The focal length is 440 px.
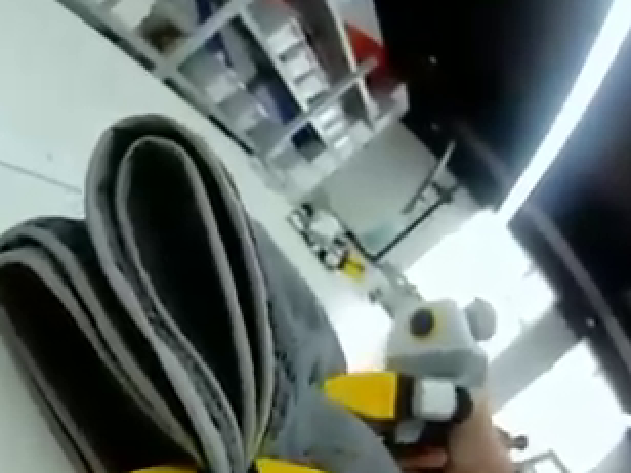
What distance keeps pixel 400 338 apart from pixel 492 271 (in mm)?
5960

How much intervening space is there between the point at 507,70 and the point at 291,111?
215.5cm

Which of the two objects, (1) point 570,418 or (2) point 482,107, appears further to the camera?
(1) point 570,418

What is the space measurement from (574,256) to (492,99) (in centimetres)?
242.9

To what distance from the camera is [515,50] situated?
2.982 meters

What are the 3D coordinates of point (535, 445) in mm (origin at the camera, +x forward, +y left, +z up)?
(5056, -3271, -2761)

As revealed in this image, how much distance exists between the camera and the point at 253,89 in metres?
3.944

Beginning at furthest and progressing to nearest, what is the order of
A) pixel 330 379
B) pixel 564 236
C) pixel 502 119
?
1. pixel 564 236
2. pixel 502 119
3. pixel 330 379

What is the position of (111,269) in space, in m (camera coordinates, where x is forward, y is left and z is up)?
(0.094, 0.048, -0.007)

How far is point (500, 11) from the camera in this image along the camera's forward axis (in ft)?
8.915

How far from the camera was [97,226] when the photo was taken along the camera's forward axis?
98 mm

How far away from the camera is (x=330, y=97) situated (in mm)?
3631

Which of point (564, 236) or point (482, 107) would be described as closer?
point (482, 107)

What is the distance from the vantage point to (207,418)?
0.295ft

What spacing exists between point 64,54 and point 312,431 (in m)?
0.498

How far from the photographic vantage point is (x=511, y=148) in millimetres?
4357

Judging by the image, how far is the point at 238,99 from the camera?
319.5 centimetres

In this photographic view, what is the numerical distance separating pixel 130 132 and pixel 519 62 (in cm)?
373.0

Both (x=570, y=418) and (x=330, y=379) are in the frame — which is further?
(x=570, y=418)

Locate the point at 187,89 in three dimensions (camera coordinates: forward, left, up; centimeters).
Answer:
(265.6, 80.1, 98.3)

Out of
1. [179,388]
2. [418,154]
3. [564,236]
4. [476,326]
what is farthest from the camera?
[418,154]

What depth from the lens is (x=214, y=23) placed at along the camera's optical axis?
2.186m

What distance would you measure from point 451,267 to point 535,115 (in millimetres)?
2809
